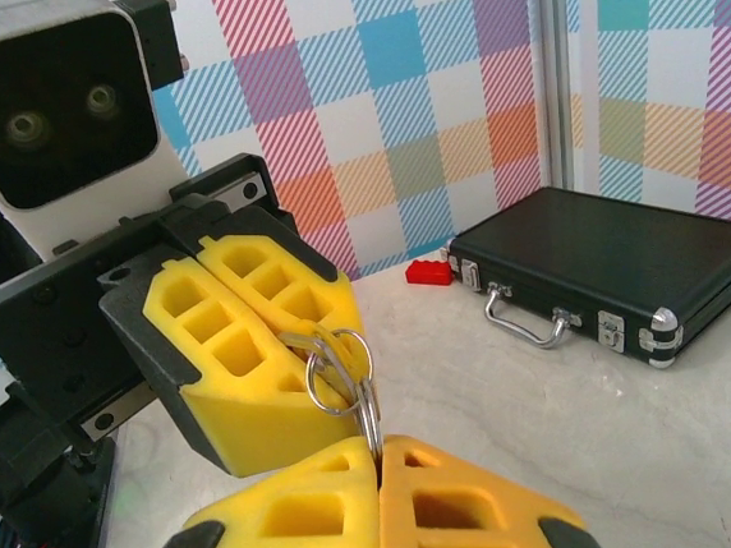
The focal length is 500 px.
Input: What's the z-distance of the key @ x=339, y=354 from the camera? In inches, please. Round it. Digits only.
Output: 5
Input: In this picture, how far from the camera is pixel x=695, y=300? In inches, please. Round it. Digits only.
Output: 18
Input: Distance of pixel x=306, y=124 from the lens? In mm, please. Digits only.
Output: 712
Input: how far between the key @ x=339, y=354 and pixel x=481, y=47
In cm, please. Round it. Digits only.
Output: 75
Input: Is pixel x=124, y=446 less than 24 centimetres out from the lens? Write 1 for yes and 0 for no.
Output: 0
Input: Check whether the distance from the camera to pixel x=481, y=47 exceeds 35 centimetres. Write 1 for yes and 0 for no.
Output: 1
